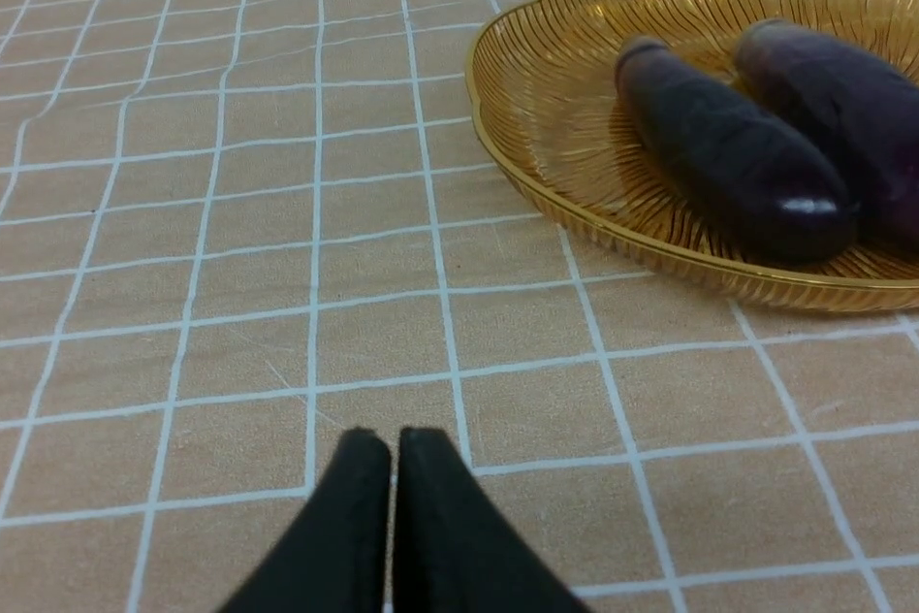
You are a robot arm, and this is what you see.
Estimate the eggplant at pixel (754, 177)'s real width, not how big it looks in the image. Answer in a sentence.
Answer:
It's about 4.2 cm across.
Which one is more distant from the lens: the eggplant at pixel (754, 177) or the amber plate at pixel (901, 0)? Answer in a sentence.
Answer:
The amber plate is the more distant one.
